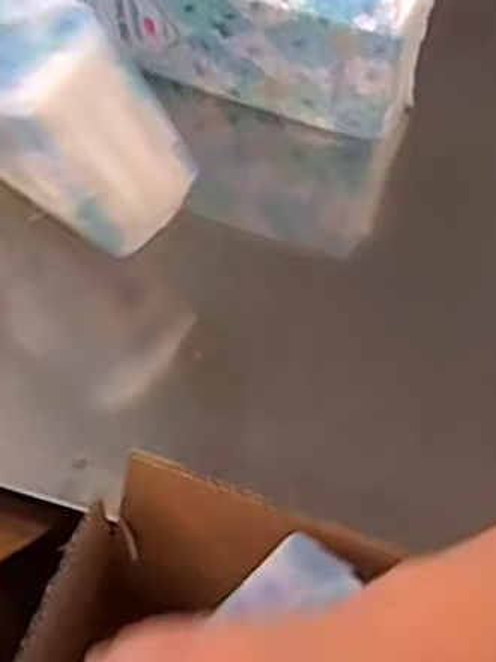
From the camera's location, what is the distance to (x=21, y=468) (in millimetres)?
723

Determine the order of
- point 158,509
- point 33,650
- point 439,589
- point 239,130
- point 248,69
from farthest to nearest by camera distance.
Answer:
point 239,130 → point 248,69 → point 158,509 → point 33,650 → point 439,589

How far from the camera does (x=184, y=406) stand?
28.27 inches

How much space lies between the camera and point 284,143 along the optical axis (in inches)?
35.03

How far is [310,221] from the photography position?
3.165 feet

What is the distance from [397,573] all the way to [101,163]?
34.6 cm

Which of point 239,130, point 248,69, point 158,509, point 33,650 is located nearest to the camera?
point 33,650

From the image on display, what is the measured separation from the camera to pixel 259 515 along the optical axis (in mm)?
550

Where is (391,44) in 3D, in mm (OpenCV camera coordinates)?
(105, -211, 716)

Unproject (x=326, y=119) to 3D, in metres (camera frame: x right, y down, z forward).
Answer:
(0.067, -0.183, 0.839)

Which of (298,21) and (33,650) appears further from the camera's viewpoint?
(298,21)

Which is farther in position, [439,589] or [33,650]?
[33,650]

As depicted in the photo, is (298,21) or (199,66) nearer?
(298,21)

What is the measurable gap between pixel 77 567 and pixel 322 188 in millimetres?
505

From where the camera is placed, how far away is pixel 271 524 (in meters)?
0.550

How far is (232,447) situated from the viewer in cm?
70.2

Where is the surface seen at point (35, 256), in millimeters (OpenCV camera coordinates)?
(-202, -70, 890)

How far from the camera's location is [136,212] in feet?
2.140

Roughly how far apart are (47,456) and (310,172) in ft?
1.216

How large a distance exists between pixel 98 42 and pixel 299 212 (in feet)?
1.394

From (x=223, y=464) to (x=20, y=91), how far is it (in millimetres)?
304

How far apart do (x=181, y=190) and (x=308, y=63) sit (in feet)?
0.587

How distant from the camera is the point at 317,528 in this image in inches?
21.35
